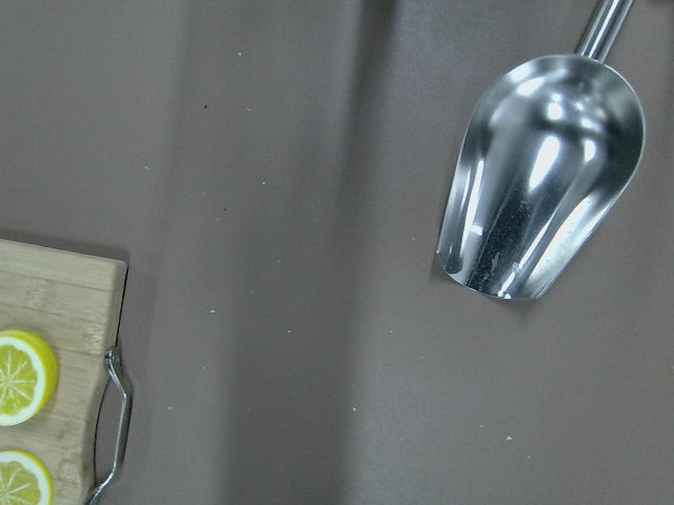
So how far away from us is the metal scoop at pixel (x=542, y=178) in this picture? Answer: ~11.6 in
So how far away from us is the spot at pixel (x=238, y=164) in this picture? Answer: ~13.3 in
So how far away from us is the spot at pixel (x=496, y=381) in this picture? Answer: ~12.6 in
